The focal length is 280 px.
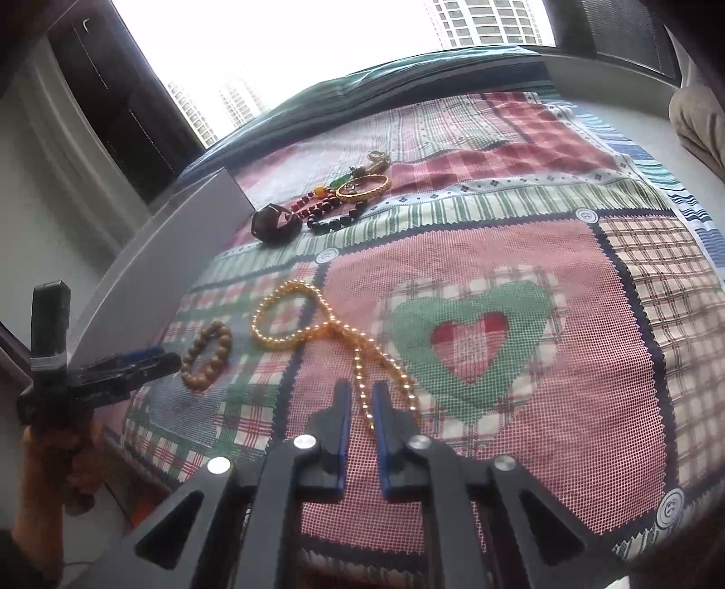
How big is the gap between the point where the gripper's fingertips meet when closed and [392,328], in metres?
0.064

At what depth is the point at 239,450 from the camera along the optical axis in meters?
0.169

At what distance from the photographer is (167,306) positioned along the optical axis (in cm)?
34.7

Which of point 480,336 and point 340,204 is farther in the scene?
point 340,204

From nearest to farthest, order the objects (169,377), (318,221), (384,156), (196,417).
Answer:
(196,417)
(169,377)
(318,221)
(384,156)

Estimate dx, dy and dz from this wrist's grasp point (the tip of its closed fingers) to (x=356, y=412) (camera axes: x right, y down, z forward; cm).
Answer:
(-0.2, 2.2, 2.6)

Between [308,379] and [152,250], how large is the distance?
0.316m

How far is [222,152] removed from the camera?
67.7 centimetres

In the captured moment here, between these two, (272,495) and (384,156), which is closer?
(272,495)

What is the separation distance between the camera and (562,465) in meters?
0.090

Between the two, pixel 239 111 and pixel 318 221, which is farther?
pixel 239 111

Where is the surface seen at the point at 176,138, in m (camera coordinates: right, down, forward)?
(-0.694, -0.670, 0.745)

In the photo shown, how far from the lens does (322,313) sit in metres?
0.215

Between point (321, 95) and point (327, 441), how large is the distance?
2.411 ft

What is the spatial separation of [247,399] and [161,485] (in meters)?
0.133

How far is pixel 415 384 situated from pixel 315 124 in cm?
68.7

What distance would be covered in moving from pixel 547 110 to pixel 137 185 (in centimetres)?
145.6

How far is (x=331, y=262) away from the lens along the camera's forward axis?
25.4 cm

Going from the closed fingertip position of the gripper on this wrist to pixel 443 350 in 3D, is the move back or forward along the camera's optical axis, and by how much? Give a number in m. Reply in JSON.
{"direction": "forward", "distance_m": 0.029}

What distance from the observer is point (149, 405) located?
234 mm

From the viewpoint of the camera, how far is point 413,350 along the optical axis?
167mm

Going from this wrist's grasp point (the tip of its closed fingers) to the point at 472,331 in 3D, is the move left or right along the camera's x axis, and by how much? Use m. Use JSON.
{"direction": "right", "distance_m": 0.067}

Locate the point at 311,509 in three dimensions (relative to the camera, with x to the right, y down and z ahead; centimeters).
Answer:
(-2.6, 10.9, 12.5)

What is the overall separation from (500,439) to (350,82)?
0.740 meters

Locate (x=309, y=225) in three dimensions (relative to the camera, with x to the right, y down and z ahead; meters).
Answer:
(-0.056, -0.100, 0.309)

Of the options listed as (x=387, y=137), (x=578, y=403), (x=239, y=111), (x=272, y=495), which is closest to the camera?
(x=272, y=495)

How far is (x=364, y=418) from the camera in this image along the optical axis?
0.151 m
